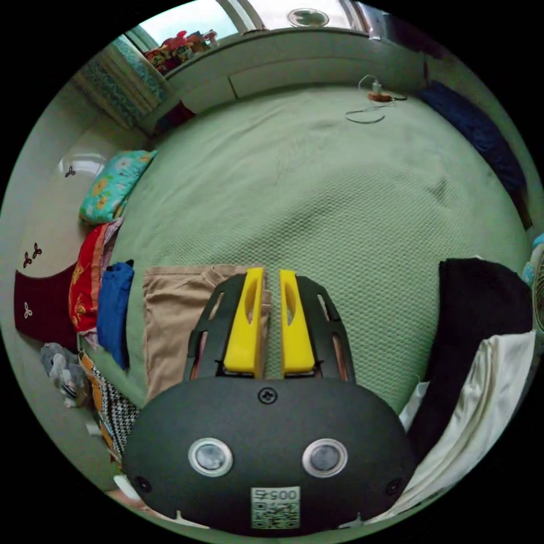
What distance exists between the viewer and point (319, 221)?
25.6 cm

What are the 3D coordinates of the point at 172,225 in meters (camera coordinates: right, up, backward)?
(-0.275, 0.133, -0.367)

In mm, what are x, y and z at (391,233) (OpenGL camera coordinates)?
(192, 67, -212)

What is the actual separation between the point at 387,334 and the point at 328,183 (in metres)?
0.282

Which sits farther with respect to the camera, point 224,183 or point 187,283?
point 224,183

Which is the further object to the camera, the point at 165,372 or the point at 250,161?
the point at 250,161

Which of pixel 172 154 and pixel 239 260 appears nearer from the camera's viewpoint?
pixel 239 260

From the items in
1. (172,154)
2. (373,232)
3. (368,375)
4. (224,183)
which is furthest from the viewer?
(172,154)

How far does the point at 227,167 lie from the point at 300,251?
33.8cm

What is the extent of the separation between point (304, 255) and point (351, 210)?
117mm

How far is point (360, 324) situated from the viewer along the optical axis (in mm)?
197

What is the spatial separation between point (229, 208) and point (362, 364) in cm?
37.8

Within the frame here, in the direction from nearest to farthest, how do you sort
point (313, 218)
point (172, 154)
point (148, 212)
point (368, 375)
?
1. point (368, 375)
2. point (313, 218)
3. point (148, 212)
4. point (172, 154)

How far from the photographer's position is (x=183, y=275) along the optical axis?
294 millimetres

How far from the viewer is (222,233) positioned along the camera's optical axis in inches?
12.01

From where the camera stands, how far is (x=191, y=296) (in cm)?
26.1

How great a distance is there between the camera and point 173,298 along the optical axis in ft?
0.888

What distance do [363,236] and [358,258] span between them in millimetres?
40

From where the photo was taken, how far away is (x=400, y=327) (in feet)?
0.571

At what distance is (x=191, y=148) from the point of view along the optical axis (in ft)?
1.672

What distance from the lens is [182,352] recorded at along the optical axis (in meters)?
0.248

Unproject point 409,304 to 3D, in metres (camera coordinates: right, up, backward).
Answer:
(0.197, -0.043, -0.177)

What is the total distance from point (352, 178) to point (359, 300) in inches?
9.30
